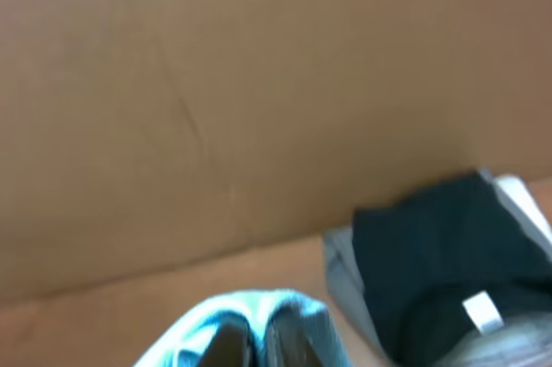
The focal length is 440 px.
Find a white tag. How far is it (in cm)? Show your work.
Position in the image: (477, 305)
Edge pixels: (474, 297), (492, 330)
Apparent span = sqrt((492 - 474)^2 + (330 - 297)^2) = 38 px
True span: about 4.1 cm
Depth = focal length * true span / apparent span = 440 * 4.1 / 38 = 47.5 cm
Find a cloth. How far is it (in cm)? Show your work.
Position in the image: (445, 249)
Edge pixels: (366, 302), (524, 235)
Apparent span = sqrt((524 - 366)^2 + (302 - 235)^2) = 172 px
True span: about 20.0 cm
Depth = focal length * true span / apparent span = 440 * 20.0 / 172 = 51.2 cm
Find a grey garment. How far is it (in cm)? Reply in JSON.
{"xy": [541, 340], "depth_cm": 50.3}
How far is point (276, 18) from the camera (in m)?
0.498
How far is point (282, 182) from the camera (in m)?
0.686
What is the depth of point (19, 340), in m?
0.796
